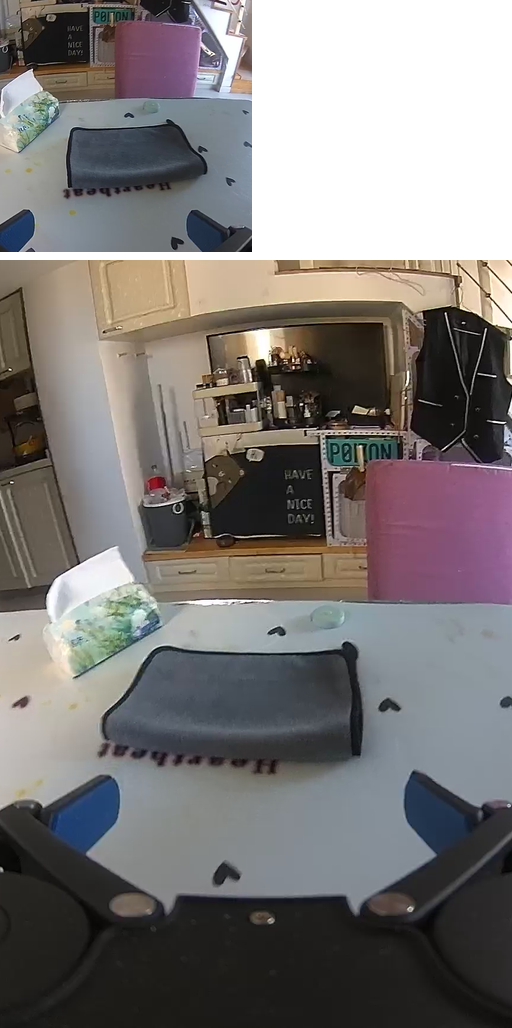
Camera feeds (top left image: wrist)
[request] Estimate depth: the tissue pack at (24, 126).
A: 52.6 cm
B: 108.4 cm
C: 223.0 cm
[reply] A
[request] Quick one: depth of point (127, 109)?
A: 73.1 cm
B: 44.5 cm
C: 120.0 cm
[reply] A
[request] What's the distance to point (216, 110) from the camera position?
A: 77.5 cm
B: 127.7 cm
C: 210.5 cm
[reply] A
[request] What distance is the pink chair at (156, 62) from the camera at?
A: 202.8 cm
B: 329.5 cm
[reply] A
